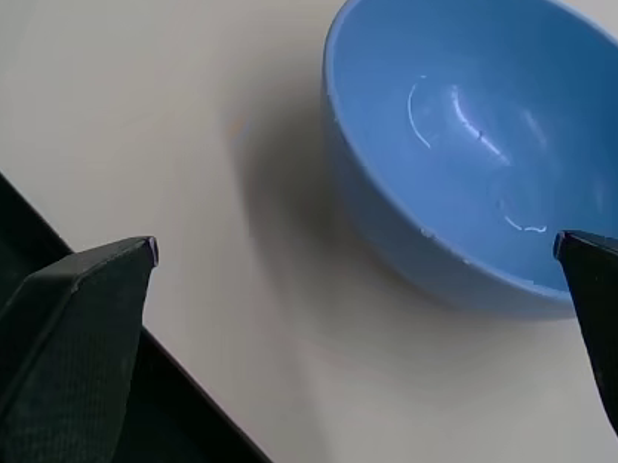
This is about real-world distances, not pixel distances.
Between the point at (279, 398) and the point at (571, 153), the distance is 0.149 meters.
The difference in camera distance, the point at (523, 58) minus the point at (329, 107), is 0.064 meters.
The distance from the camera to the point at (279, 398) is 0.176 meters.
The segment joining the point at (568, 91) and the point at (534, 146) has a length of 0.025 meters.
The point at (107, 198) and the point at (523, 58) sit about 0.167 meters from each other.
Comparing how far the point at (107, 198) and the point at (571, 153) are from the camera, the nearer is the point at (107, 198).
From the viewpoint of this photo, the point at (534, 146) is 0.233 meters away.
